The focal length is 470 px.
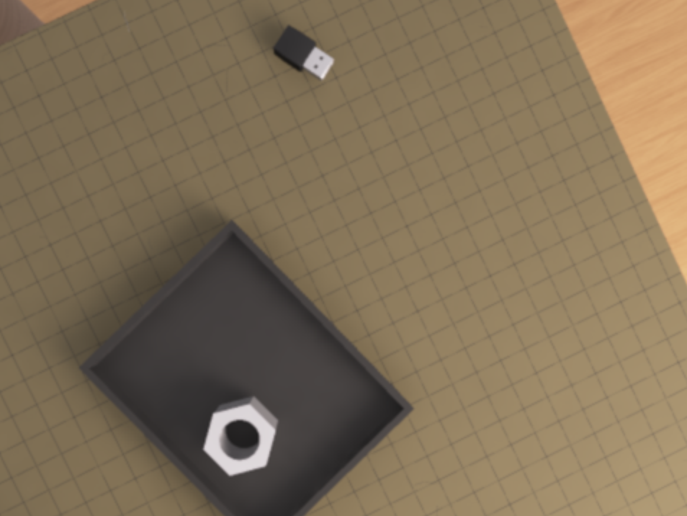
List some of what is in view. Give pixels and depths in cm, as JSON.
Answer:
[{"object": "tray", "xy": [236, 355], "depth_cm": 24.8}, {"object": "USB stick", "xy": [301, 54], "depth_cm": 25.4}, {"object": "nut", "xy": [236, 454], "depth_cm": 23.6}]

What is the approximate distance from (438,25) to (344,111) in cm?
6.9

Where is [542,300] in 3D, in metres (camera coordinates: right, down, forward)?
(0.109, 0.024, 0.265)

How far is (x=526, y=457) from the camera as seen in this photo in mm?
259

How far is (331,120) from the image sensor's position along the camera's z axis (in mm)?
262

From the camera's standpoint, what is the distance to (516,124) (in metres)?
0.27

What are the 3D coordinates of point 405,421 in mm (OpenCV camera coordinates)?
(34, 90, 256)

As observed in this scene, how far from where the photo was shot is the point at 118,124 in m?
0.25

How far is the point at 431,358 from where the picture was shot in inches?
10.18

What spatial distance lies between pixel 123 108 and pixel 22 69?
57 millimetres

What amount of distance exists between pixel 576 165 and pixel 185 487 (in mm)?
277

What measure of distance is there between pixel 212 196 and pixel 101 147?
0.07m

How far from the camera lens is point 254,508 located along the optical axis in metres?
0.24

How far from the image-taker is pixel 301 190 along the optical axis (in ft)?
0.85

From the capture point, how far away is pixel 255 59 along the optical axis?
0.26 meters
